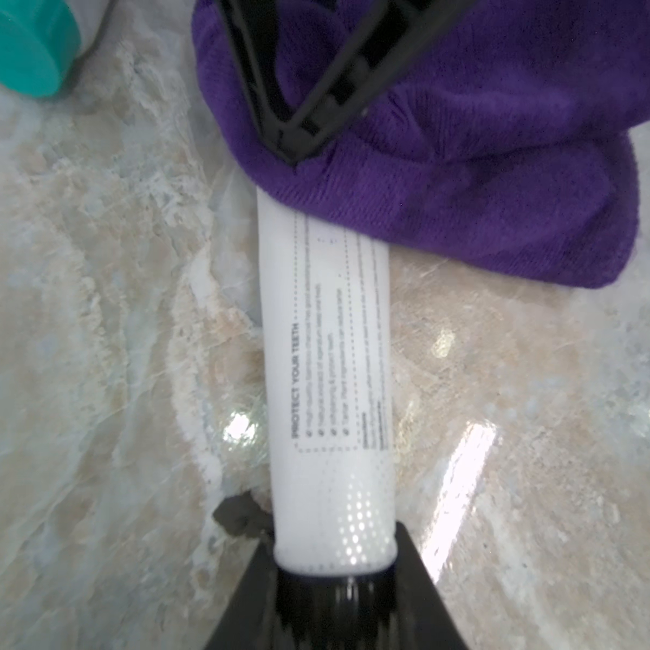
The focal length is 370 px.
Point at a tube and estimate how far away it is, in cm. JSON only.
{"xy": [324, 265], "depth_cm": 10.1}
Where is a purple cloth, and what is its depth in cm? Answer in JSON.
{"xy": [482, 168], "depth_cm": 12.0}
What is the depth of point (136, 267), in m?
0.113
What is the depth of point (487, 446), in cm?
11.2
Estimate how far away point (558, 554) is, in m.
0.107
